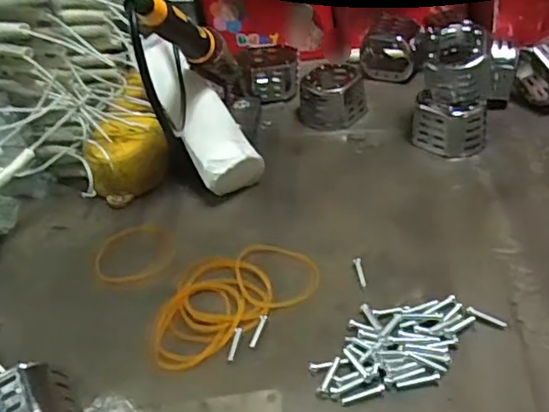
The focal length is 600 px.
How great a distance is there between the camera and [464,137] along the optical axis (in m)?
0.455

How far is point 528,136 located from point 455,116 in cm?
6.4

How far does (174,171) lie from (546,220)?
0.266m

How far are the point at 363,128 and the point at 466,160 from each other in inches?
3.99

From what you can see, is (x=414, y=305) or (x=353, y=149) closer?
(x=414, y=305)

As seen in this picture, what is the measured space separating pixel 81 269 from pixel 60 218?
7.2cm

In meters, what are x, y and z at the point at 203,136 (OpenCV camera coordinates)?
(-0.052, -0.051, 0.441)

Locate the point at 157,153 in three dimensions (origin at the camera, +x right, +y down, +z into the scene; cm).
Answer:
(-8.9, -4.0, 46.3)

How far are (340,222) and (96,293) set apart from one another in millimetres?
166

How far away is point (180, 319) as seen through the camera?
363 mm

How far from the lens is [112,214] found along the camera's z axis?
1.490 ft

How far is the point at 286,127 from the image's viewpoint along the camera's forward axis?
526 mm

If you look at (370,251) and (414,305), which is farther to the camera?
(370,251)

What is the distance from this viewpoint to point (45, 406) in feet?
0.911

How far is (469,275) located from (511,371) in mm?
72

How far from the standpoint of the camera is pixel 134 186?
45.3 cm

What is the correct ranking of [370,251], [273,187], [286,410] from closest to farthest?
[286,410] < [370,251] < [273,187]

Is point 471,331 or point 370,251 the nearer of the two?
point 471,331

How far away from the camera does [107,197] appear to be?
0.459 meters

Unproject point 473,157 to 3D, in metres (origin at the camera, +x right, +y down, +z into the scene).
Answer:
(0.151, -0.036, 0.449)

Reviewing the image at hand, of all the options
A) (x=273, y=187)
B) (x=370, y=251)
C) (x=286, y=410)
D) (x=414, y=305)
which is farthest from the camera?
(x=273, y=187)

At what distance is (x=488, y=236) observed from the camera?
1.262 feet

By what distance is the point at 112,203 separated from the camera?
1.501 feet
